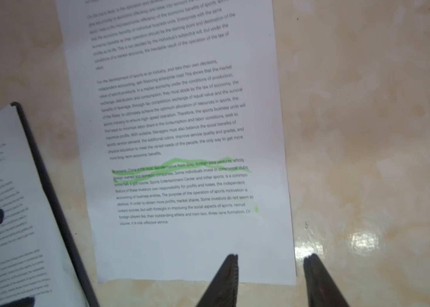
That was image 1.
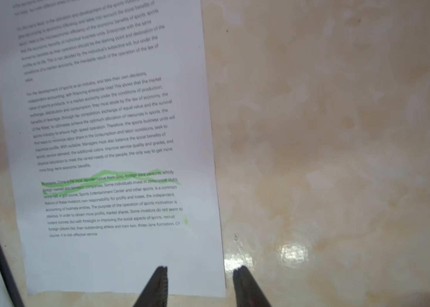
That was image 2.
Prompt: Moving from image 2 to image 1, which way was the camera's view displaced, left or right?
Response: Left

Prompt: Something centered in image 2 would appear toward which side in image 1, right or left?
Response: Right

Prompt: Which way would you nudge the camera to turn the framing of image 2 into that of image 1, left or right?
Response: Left

